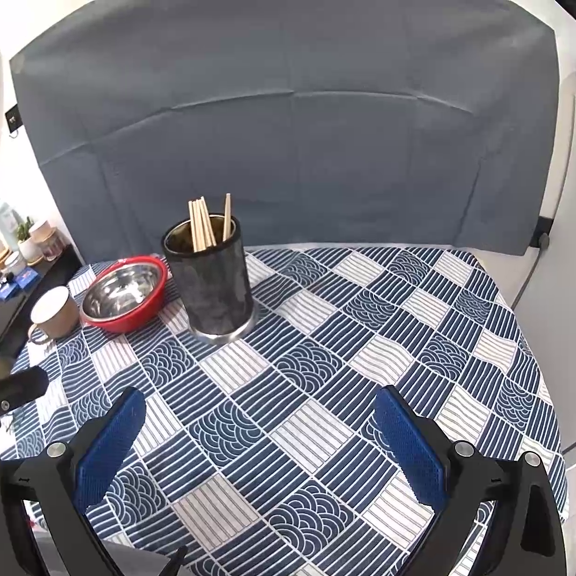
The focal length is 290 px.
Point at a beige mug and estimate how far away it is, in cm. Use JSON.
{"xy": [54, 313], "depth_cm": 43.8}
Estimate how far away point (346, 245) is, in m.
0.559
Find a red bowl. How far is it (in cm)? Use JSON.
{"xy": [136, 317], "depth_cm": 43.0}
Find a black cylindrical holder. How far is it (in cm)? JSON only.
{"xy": [211, 280], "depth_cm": 35.5}
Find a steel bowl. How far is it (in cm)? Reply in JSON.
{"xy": [121, 290], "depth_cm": 51.7}
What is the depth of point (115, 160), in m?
0.463
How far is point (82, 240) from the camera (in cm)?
61.9
